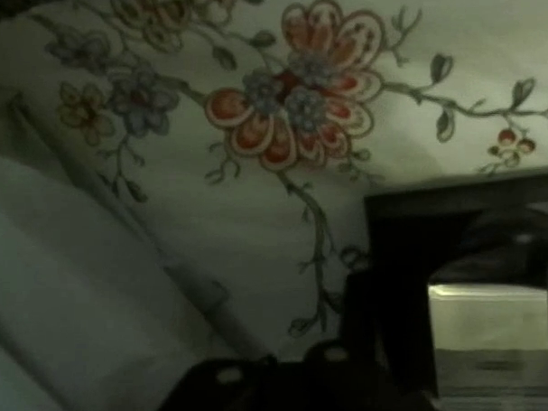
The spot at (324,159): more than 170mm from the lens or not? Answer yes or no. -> No
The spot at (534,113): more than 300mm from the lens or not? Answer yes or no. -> No
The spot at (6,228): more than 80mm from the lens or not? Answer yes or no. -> Yes
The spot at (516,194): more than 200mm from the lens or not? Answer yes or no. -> No
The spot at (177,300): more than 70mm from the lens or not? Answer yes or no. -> Yes
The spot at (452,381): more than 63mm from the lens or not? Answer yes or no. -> Yes
